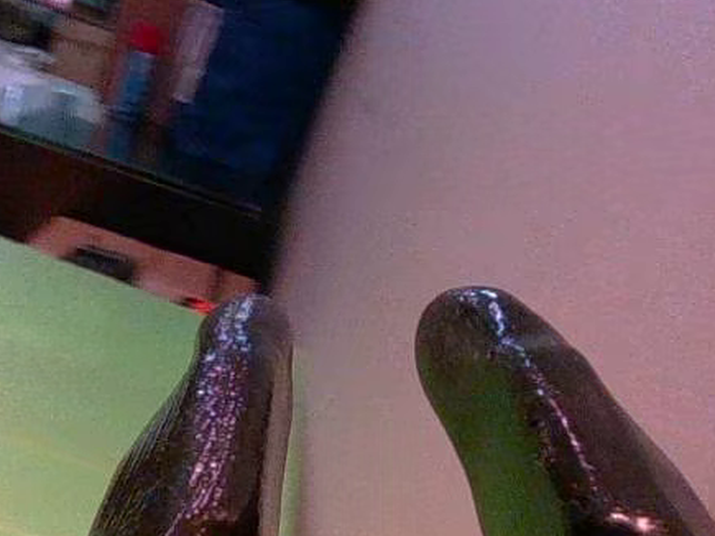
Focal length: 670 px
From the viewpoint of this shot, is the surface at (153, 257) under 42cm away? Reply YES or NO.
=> NO.
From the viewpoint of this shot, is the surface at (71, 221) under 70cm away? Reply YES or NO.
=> NO.
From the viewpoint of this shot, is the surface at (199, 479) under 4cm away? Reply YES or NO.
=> NO.
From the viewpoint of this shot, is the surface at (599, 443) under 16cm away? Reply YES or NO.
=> YES.
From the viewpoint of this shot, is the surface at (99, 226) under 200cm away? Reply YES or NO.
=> YES.
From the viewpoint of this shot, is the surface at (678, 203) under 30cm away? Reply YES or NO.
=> YES.
